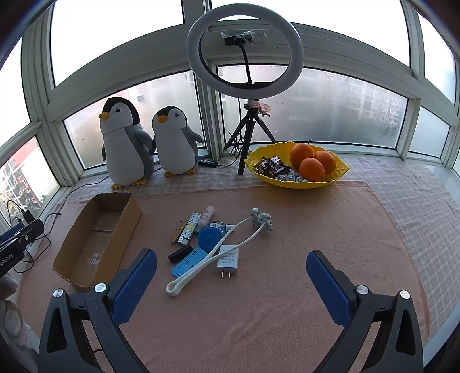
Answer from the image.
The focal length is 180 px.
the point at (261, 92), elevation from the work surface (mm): 232
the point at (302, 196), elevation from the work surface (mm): 0
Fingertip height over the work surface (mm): 184
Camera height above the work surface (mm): 299
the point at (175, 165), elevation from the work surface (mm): 38
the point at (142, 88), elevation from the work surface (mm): 285
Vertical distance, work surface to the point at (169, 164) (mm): 46
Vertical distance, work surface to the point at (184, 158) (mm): 56
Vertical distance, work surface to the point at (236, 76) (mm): 268
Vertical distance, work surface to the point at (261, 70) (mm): 284
